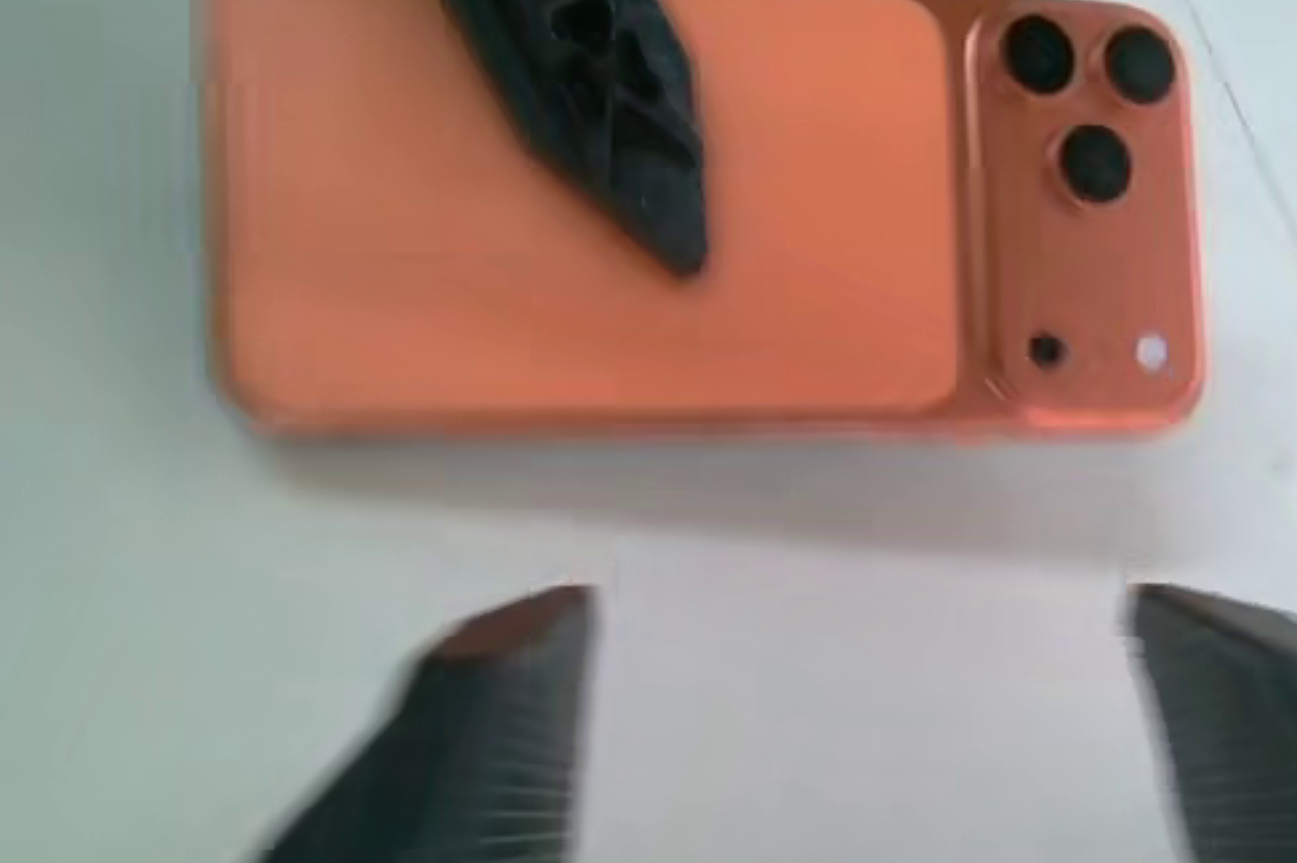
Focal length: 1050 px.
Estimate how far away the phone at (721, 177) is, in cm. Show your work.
Actual span ≈ 15.5 cm
Opposite edges: (209, 177), (1191, 177)
Span in pixels = 1191 - 209 = 982 px
Depth = focal length · actual span / span in pixels = 1050 · 15.5 / 982 = 16.6 cm
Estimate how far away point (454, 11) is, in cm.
14.4
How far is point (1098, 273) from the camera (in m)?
0.175
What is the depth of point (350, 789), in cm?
6.7
